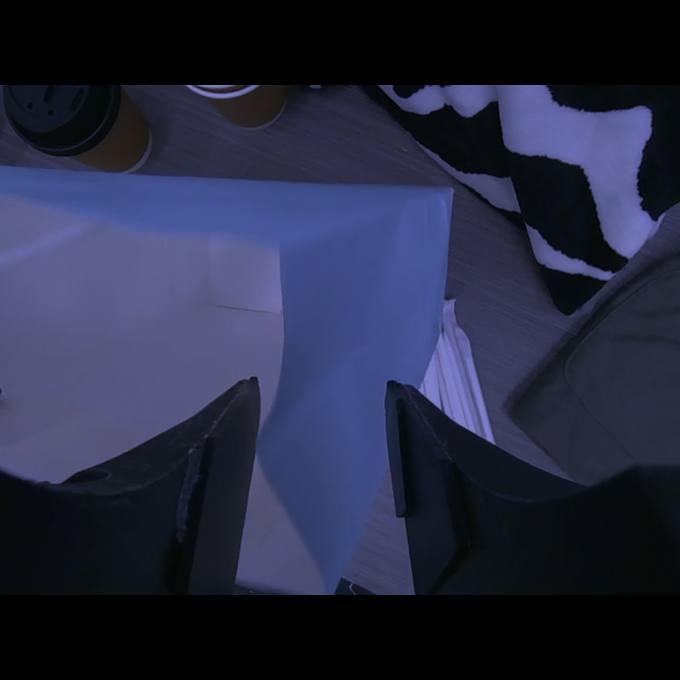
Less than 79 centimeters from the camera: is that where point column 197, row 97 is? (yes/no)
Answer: yes
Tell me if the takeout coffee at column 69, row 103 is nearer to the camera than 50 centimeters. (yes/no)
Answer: yes
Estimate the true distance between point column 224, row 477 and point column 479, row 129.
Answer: 32.2 centimeters
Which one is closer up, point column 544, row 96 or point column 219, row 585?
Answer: point column 219, row 585
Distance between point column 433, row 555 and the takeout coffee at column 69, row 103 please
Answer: 39.4 centimeters
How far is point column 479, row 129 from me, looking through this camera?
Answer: 33.6 centimeters
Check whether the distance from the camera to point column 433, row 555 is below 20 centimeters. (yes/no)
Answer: yes
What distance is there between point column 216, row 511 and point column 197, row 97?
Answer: 44.6 centimeters
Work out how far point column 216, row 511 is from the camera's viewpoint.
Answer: 8.9 centimeters
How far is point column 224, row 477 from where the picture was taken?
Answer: 9.5 centimeters
